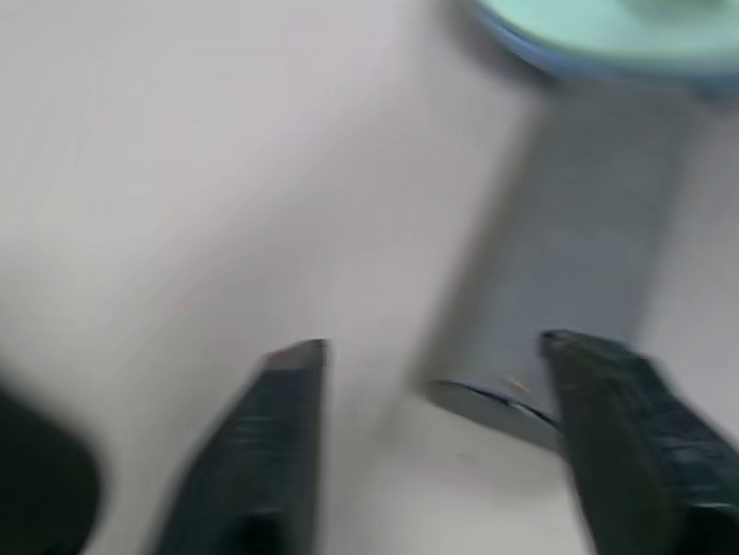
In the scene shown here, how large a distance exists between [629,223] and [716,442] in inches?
5.93

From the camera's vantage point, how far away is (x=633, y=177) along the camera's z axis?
214 millimetres

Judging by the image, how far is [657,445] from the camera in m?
0.066

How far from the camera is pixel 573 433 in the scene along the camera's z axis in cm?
8.7

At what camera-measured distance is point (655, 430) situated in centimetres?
6.8

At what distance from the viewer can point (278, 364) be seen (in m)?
0.085

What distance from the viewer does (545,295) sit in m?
0.187

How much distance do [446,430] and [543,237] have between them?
0.074m

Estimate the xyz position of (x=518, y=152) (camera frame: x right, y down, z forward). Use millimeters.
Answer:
(65, -54, 252)

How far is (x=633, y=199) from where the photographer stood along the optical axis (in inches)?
8.22

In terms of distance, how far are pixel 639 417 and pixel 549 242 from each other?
135 millimetres

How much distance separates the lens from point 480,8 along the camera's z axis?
281mm

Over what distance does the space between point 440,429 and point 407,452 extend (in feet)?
0.044

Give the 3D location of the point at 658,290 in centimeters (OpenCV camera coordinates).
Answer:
(9.9, 0.5, 19.6)

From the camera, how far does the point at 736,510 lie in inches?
2.39

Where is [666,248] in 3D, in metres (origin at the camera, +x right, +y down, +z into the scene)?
(0.106, -0.011, 0.205)

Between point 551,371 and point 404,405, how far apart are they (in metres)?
0.099

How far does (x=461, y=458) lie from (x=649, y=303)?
3.22 inches
